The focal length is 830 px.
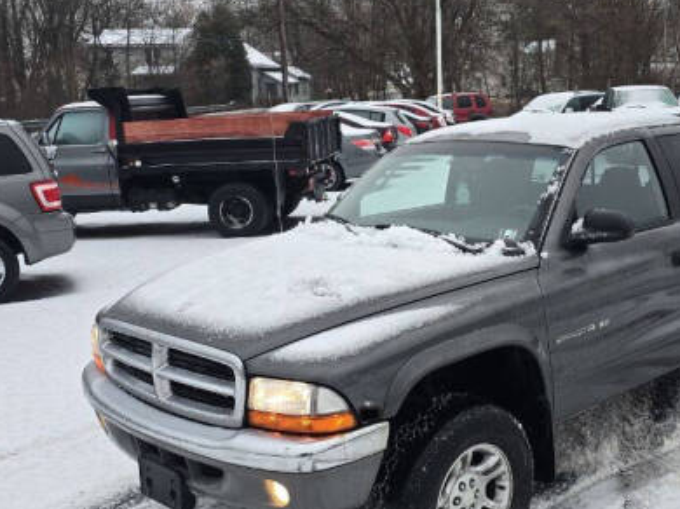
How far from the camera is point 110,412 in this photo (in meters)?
3.46

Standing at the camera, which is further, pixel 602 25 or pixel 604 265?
pixel 602 25

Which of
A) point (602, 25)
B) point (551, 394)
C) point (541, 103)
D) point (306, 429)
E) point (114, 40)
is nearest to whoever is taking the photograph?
point (306, 429)

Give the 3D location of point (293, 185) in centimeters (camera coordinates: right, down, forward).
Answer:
(-59, -94, 1144)

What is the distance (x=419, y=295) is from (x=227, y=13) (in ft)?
170

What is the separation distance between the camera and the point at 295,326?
295cm

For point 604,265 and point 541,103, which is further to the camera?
point 541,103

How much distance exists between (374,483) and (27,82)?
1804 inches

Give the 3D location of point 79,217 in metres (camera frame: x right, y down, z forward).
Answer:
(-4.42, -0.66, 15.24)

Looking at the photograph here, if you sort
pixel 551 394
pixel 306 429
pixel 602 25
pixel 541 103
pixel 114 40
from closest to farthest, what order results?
pixel 306 429
pixel 551 394
pixel 541 103
pixel 602 25
pixel 114 40

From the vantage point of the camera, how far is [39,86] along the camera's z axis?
147ft

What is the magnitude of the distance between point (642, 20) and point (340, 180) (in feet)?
106

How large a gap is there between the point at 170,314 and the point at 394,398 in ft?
3.29

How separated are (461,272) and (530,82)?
48378 mm

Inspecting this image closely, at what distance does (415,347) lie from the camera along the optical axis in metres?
2.93

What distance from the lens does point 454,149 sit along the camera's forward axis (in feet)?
14.0

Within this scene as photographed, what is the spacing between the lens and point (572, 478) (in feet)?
13.2

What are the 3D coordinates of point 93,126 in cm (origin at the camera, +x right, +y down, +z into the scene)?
(-344, -183, 1247)

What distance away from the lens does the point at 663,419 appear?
463 cm

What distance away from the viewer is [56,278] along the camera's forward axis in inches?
388

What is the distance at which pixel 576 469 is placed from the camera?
4113 mm

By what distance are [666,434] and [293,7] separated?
39.1 m

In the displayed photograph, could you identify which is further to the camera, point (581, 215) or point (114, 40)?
point (114, 40)
